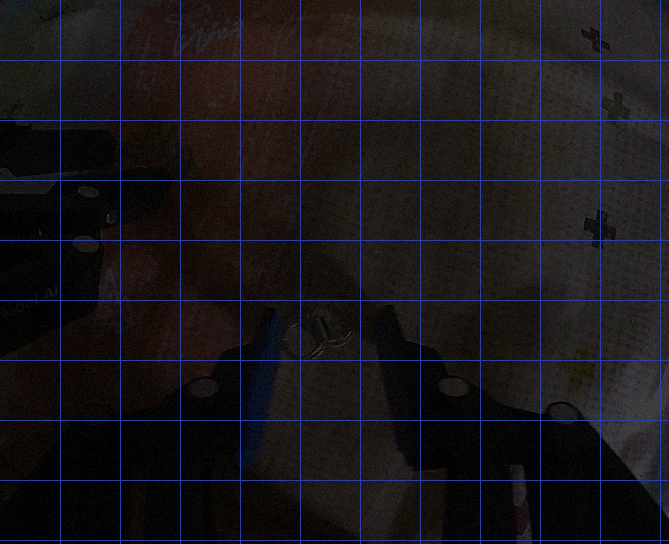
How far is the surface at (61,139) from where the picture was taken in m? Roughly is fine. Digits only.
0.11

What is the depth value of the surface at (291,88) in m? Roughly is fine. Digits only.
0.14

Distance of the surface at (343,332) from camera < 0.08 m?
no

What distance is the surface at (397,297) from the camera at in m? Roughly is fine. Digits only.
0.13

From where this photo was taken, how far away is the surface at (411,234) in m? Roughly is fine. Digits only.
0.13

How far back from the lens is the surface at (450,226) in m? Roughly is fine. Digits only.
0.13

